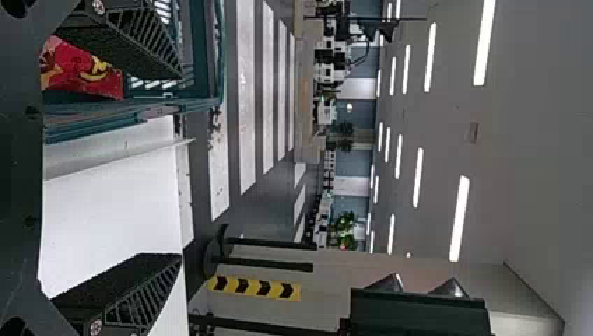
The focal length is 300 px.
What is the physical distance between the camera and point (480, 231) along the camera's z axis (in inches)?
135.15

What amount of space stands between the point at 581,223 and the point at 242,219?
9.466 ft

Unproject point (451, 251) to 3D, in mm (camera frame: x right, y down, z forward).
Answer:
(2147, 1179, 4194)

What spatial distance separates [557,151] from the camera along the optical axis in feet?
7.519

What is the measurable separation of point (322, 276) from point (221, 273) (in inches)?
34.57

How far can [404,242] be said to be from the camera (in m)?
7.076

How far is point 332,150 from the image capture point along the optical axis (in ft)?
39.146

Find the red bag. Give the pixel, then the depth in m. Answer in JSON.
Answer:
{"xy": [84, 69], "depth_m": 0.325}

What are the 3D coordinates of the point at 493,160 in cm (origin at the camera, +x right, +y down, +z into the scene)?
(211.8, -6.8, 324.9)

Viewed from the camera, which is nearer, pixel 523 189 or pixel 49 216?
pixel 49 216

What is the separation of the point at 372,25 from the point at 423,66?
1.429m

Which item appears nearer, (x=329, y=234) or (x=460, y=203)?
(x=460, y=203)

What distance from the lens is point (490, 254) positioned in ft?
10.415

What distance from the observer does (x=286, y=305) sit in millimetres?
2493

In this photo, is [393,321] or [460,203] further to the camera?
[460,203]

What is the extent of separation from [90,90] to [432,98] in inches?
235.69

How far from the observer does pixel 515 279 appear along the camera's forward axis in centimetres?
263.7

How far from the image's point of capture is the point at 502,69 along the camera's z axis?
3.142 m
